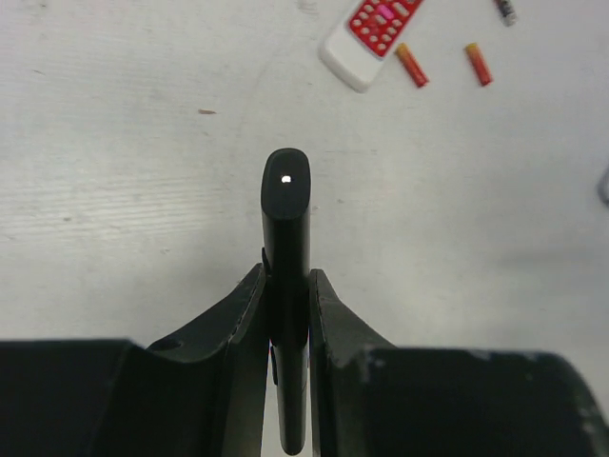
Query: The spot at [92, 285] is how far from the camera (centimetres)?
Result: 25.5
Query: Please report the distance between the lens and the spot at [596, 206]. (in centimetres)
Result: 43.2
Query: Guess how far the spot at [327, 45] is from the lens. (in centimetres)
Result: 30.8
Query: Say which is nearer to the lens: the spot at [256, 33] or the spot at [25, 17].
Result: spot at [25, 17]
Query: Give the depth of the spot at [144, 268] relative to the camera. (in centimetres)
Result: 26.6
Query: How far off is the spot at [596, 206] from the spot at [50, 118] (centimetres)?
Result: 54.6
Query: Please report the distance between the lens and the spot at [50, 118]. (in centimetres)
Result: 25.0
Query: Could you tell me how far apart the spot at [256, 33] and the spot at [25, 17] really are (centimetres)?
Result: 15.8
